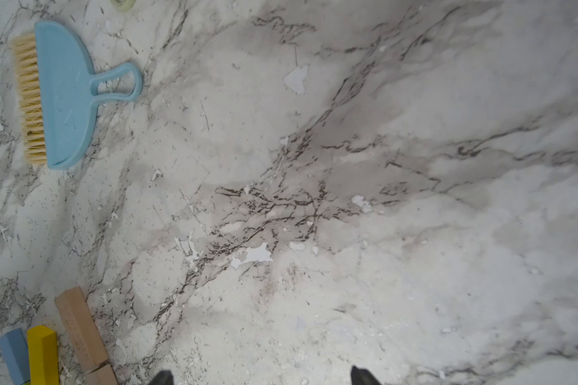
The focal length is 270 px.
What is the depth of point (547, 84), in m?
0.122
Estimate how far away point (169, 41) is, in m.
0.200
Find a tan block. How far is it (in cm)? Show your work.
Pixel: (70, 302)
Opposite edges: (66, 290), (97, 367)
Size in pixels = sqrt((97 - 66)^2 + (367 - 290)^2) = 83 px
Physical size ≈ 7.6 cm
Depth = focal length * physical size / size in pixels = 270 * 7.6 / 83 = 24.7 cm
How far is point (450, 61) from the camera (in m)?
0.135
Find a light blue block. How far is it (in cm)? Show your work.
Pixel: (13, 344)
Opposite edges: (8, 332), (25, 382)
Size in pixels = sqrt((25 - 8)^2 + (382 - 332)^2) = 53 px
Physical size ≈ 5.9 cm
Depth = focal length * physical size / size in pixels = 270 * 5.9 / 53 = 30.1 cm
